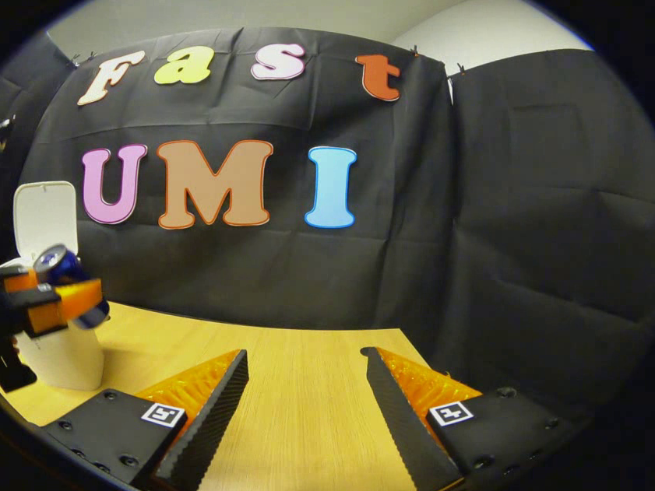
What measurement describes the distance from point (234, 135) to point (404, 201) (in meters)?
0.616

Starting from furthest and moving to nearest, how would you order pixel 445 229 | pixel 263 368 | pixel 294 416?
pixel 445 229
pixel 263 368
pixel 294 416

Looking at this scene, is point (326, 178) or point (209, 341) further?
point (326, 178)

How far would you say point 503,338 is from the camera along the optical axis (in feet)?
2.223

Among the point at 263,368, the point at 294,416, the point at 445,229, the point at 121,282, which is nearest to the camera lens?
the point at 294,416

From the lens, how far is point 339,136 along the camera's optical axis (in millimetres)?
795

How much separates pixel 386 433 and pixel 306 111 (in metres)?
0.996

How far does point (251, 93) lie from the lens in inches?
27.69

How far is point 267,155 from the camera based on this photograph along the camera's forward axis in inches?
29.07

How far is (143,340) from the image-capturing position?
20.66 inches

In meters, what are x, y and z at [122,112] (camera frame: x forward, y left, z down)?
(0.554, 0.686, -0.553)

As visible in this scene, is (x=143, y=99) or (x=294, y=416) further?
(x=143, y=99)

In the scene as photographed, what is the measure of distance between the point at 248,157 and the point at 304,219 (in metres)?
0.280

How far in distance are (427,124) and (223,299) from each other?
106.0cm

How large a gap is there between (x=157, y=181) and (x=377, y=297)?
0.860 meters

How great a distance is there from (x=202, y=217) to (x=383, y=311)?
71.0 centimetres

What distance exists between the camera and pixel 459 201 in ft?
3.024

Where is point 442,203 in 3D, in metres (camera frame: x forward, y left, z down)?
(0.893, -0.437, -0.184)

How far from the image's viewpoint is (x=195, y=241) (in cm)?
71.8

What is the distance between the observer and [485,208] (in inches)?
32.45

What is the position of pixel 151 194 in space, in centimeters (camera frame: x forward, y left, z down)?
(65.6, 54.6, -19.4)

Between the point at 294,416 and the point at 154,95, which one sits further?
the point at 154,95

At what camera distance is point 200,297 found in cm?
75.3
